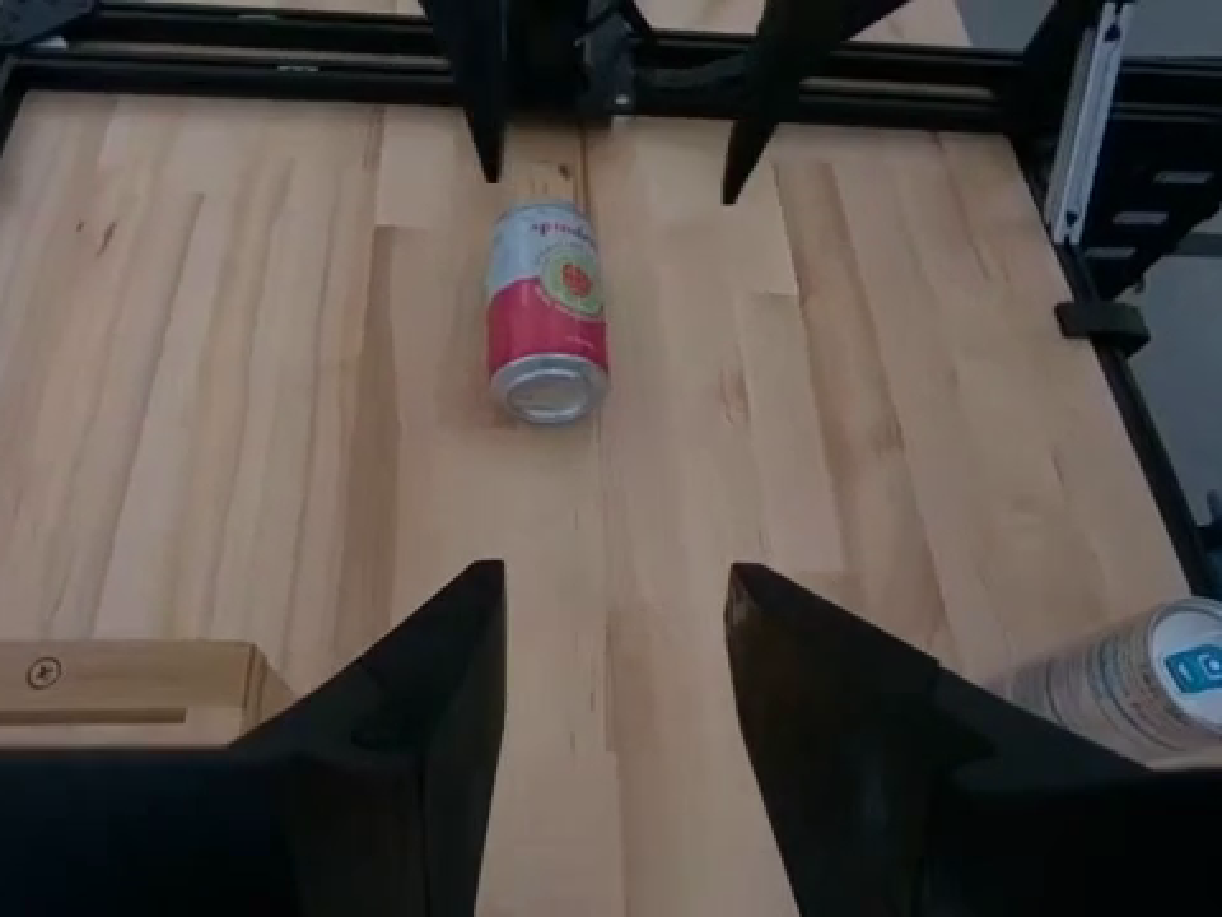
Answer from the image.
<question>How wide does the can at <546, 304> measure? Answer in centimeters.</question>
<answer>6.1</answer>
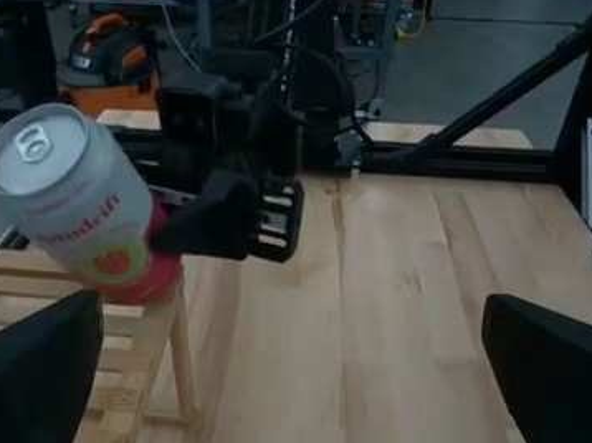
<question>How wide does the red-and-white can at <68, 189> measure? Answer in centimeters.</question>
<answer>6.8</answer>
